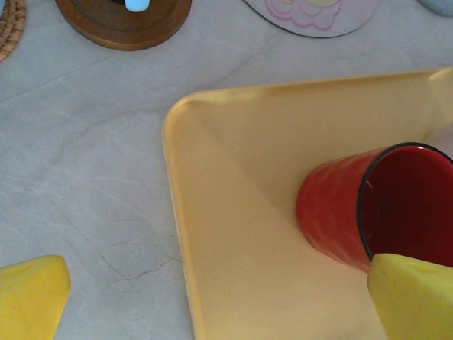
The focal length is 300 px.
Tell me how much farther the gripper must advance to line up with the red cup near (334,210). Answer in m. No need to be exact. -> About 0.09 m
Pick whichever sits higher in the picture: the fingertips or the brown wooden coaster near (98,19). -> The brown wooden coaster near (98,19)
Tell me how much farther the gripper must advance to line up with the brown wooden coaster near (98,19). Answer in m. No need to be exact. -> About 0.18 m
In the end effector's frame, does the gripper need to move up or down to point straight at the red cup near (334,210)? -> Down
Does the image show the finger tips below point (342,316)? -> No
